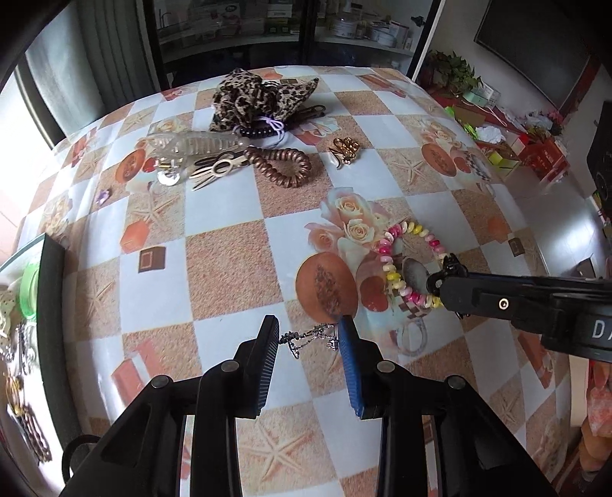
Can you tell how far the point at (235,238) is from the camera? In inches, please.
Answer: 6.6
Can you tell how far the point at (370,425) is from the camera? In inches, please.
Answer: 4.9
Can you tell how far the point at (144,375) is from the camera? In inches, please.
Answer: 4.7
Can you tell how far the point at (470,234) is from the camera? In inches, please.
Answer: 7.5
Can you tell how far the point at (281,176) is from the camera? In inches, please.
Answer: 7.1
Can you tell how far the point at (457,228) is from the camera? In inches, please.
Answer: 7.5
